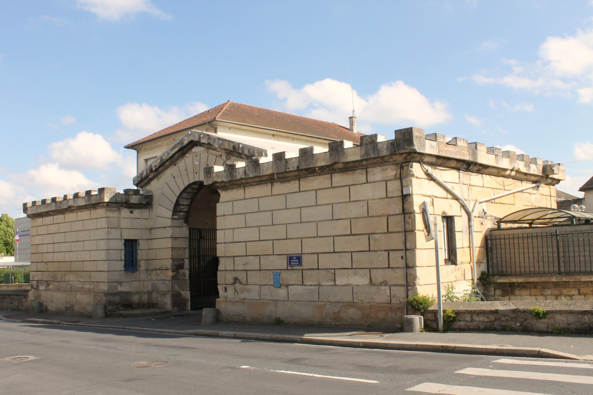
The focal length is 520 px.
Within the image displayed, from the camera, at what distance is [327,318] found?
12125 mm

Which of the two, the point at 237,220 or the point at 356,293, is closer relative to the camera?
the point at 356,293

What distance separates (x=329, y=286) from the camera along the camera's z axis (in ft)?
40.0

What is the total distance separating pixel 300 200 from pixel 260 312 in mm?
3176

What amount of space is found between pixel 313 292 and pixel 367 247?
1.92 m

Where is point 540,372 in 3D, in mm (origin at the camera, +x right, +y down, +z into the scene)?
(3260, 2337, 6926)

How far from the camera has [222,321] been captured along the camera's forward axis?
47.2 ft

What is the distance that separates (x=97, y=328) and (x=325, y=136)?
24162 mm

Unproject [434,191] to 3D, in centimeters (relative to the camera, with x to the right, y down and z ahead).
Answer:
(304, -14, 1145)

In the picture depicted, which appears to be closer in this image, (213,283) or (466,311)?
(466,311)

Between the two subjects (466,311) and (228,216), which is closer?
(466,311)

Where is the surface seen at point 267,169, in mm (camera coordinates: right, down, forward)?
(-745, -736, 13398)

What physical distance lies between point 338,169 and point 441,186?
2347 millimetres

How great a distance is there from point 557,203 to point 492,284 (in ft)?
84.7

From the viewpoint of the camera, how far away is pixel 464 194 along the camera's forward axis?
12383 mm

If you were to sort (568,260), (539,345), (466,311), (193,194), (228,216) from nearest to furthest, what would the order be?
(539,345) → (466,311) → (568,260) → (228,216) → (193,194)

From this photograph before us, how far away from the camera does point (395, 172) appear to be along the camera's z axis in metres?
11.1

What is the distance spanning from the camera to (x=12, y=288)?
25.5 metres

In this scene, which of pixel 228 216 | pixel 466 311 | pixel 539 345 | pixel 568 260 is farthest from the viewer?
pixel 228 216

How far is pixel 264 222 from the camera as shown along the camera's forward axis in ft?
44.9

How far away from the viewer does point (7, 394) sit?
23.6 feet

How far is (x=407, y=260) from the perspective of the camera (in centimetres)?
1084

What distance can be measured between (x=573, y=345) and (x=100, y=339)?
406 inches
